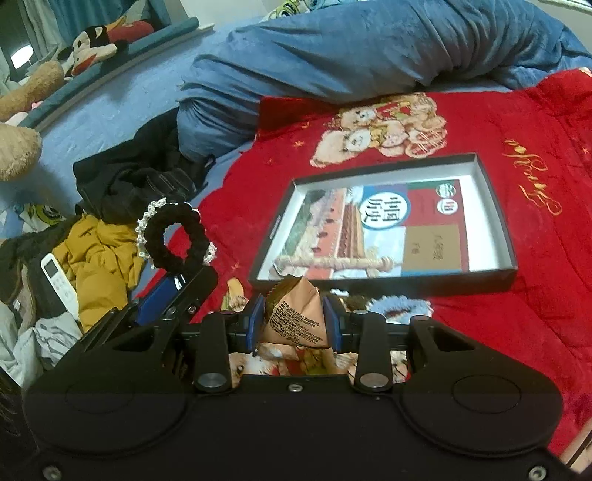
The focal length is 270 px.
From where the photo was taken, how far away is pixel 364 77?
594 mm

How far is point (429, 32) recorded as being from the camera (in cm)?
45.8

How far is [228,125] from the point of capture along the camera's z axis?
2.498 ft

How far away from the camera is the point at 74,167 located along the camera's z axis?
56.9 centimetres

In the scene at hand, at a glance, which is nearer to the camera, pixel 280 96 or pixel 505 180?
pixel 505 180

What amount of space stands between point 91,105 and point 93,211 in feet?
1.570

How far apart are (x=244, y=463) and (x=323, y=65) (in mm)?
737

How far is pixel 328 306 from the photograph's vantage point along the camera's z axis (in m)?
0.114

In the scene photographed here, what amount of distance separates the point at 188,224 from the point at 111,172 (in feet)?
1.876

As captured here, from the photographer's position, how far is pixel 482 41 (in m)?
0.436

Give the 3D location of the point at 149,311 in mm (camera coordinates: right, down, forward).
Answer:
(-102, 55, 171)

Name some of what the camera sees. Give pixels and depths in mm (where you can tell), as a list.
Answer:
- red blanket (518, 333): 195 mm
- yellow jacket (100, 259): 514 mm
- open shallow box (496, 207): 278 mm
- white remote (56, 281)
- tan snack packet (296, 315): 125 mm
- picture book (374, 229): 374 mm

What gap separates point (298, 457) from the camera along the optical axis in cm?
3.5

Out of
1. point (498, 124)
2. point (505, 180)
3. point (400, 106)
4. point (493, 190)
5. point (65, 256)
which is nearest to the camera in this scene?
point (493, 190)

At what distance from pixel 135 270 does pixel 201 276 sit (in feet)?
1.503

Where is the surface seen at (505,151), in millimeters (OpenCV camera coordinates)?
(369, -143, 362)

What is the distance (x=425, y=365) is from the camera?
58 millimetres

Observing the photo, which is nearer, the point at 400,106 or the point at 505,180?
the point at 505,180
